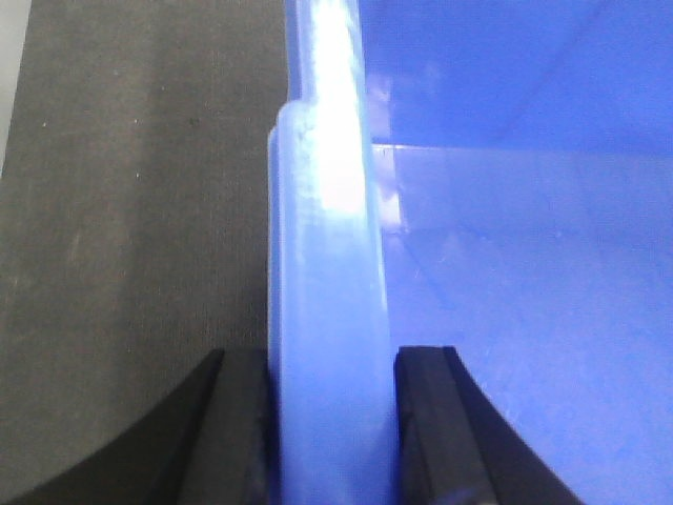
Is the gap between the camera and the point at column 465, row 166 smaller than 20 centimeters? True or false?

False

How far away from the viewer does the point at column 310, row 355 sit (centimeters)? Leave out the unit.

9.1

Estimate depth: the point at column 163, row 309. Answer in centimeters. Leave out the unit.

36.1

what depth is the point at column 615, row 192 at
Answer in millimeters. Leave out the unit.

332

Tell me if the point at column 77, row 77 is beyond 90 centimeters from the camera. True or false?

False

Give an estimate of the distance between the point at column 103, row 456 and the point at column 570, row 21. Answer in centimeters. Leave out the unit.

24.3

